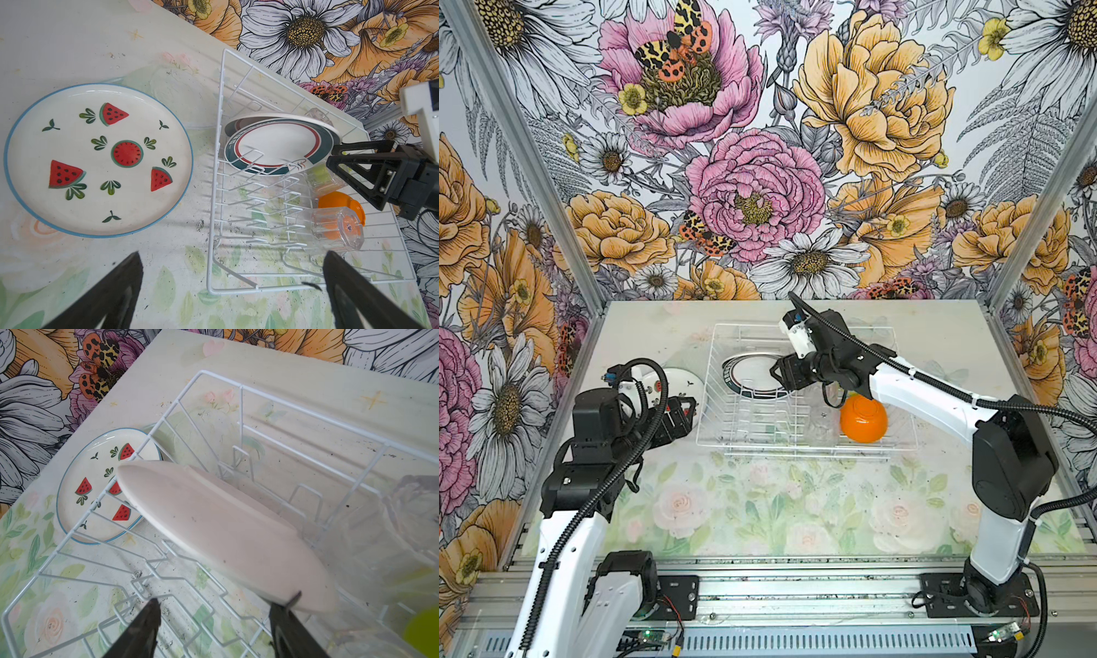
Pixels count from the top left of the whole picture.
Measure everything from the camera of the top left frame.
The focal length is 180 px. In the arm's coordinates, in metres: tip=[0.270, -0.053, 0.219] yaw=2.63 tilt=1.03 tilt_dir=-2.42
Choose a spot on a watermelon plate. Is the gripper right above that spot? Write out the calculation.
Watermelon plate: at (98, 159)
Where the gripper would land: (158, 263)
Error right in the image ≈ -0.099 m
Error up in the image ≈ 0.115 m
Image right, in the arm's axes = (cos(yaw), sin(yaw)) = (cos(2.63), sin(2.63)) = (-0.872, 0.490)
Image up, in the arm's axes = (-sin(yaw), cos(yaw)) = (-0.490, -0.872)
Move = error right × image right + error up × image up = -0.099 × (-0.872, 0.490) + 0.115 × (-0.490, -0.872) = (0.030, -0.149) m
New position = tip + move = (0.270, -0.053) + (0.030, -0.149) = (0.300, -0.202) m
Length of the move = √(0.030² + (-0.149)²) = 0.152 m
Lined up (within 0.02 m)? 0.152 ≥ 0.02, so no
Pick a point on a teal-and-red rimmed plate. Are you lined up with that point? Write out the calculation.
Teal-and-red rimmed plate: at (279, 145)
Where the gripper would land: (158, 263)
Error right in the image ≈ 0.149 m
Error up in the image ≈ 0.163 m
Image right, in the arm's axes = (cos(yaw), sin(yaw)) = (cos(2.63), sin(2.63)) = (-0.872, 0.490)
Image up, in the arm's axes = (-sin(yaw), cos(yaw)) = (-0.490, -0.872)
Move = error right × image right + error up × image up = 0.149 × (-0.872, 0.490) + 0.163 × (-0.490, -0.872) = (-0.210, -0.069) m
New position = tip + move = (0.270, -0.053) + (-0.210, -0.069) = (0.060, -0.122) m
Length of the move = √((-0.210)² + (-0.069)²) = 0.221 m
Lined up (within 0.02 m)? 0.221 ≥ 0.02, so no
